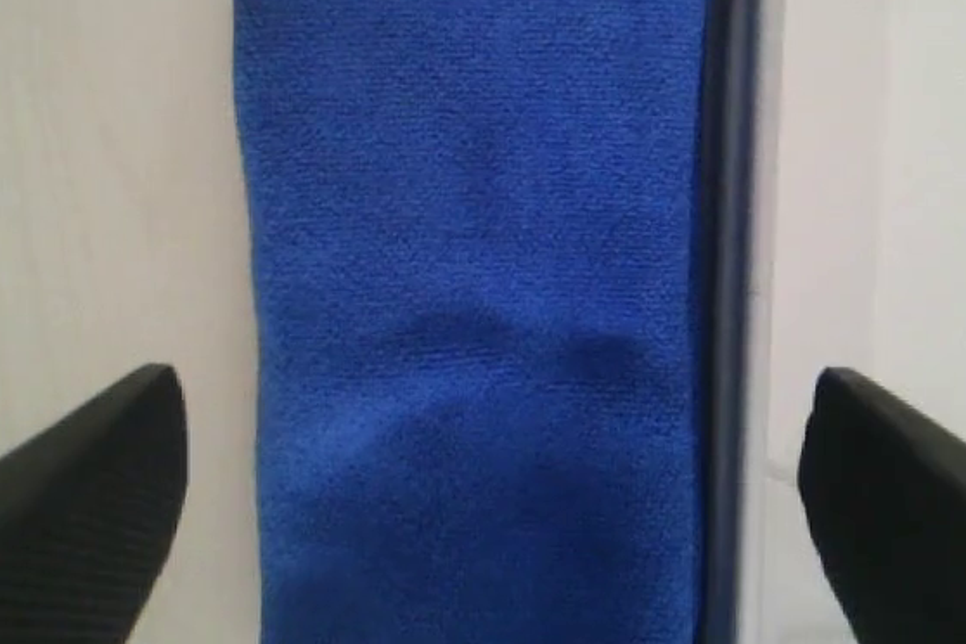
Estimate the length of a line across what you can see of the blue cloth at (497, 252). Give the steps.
Physical size ≈ 7.9 cm
Edge pixels: (253, 252), (691, 252)
Apparent size = 691 - 253 = 438 px
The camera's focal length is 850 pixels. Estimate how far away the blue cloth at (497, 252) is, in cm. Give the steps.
Depth = focal length × physical size / apparent size = 850 × 7.9 / 438 = 15.3 cm
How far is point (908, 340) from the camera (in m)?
0.189
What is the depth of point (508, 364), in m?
0.152
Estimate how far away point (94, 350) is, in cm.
17.0
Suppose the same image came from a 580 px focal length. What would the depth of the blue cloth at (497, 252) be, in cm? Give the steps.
Depth = focal length × physical size / apparent size = 580 × 7.9 / 438 = 10.5 cm
